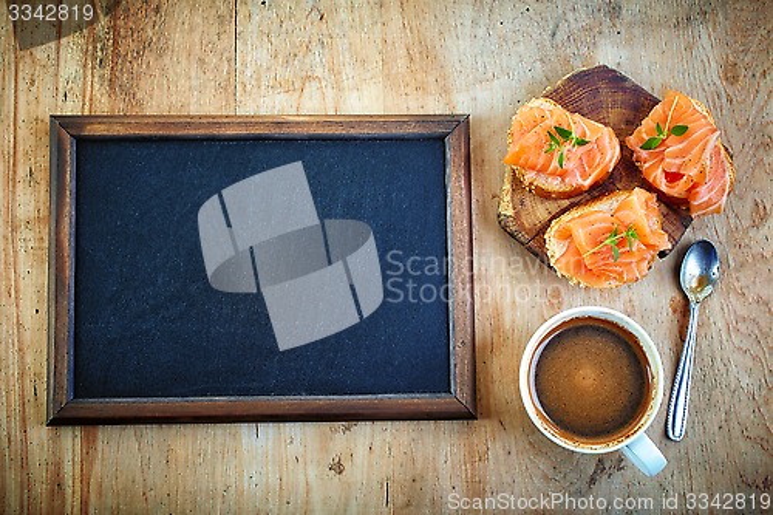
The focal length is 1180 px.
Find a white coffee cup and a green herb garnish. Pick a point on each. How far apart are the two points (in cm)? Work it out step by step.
White coffee cup: at (642, 421), depth: about 75.8 cm
Green herb garnish: at (616, 240), depth: about 73.6 cm
Gap in the image plane: about 11.8 cm
Depth gap = 75.8 - 73.6 = 2.2 cm
Straight-line distance = sqrt(gap in the image plane^2 + depth gap^2) = sqrt(11.8^2 + 2.2^2) = 12.0 cm
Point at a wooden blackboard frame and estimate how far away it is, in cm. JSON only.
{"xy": [260, 402], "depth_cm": 78.3}
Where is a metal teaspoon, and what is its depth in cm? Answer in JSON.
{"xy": [694, 293], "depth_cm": 80.2}
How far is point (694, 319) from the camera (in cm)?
80.0
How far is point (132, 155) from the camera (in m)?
0.793
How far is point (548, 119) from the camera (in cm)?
75.4
